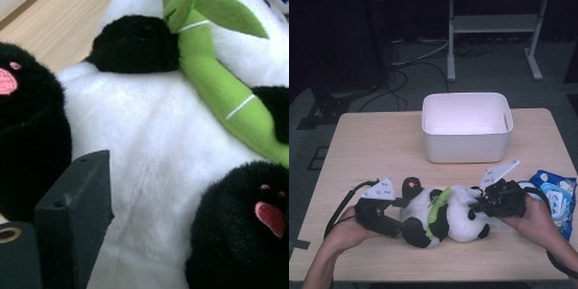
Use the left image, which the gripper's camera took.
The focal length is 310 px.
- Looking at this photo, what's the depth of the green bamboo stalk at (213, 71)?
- 134 millimetres
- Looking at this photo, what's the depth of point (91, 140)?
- 123 millimetres
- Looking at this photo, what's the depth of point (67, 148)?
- 118 millimetres
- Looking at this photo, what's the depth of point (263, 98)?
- 131 millimetres
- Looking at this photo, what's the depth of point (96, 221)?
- 85 millimetres
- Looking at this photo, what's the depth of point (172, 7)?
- 143 millimetres
